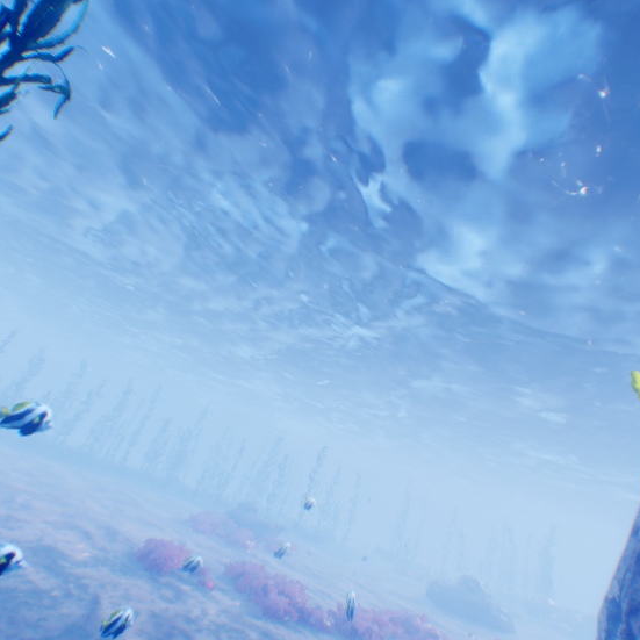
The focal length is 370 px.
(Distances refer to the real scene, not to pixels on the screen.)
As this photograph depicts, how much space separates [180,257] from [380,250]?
1197 centimetres

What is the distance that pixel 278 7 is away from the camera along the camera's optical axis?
28.5ft

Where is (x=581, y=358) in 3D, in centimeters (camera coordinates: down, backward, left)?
(179, -1667, -1210)

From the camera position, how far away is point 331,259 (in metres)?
16.5

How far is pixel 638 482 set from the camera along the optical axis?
29.7 metres

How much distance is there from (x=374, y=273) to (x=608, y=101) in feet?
31.4

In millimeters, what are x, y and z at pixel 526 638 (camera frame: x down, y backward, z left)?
(18692, -20677, -12159)

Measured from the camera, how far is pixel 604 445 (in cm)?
2496

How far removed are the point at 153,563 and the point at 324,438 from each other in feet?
178

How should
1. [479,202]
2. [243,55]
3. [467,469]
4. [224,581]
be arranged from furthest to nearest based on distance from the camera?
1. [467,469]
2. [224,581]
3. [479,202]
4. [243,55]

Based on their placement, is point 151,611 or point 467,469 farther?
point 467,469

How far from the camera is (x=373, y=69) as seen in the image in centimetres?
908

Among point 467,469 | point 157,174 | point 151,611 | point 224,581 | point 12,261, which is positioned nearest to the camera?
point 151,611

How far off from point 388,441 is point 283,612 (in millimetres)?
39399

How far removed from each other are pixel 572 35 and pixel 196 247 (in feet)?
55.0

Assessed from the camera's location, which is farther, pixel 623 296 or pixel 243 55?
pixel 623 296

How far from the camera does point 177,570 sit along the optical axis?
11902 millimetres

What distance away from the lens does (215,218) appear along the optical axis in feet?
55.0

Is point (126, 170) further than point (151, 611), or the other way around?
point (126, 170)

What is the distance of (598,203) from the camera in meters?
10.00

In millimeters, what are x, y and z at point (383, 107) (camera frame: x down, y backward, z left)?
(-5494, -9797, -1681)

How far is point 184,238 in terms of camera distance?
1919cm

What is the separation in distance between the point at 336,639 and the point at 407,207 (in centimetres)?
1345
